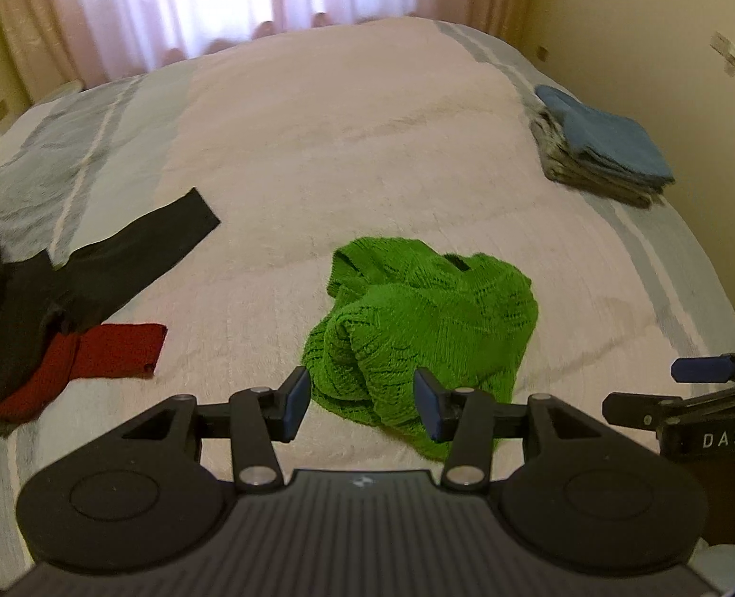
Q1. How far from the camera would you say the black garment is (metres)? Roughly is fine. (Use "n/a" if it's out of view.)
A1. ~0.51 meters

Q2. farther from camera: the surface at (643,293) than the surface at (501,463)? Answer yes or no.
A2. yes

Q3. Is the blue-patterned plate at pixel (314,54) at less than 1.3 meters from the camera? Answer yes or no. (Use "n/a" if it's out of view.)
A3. n/a

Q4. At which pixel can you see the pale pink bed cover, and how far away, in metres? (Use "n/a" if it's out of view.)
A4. (345,152), 0.66 meters

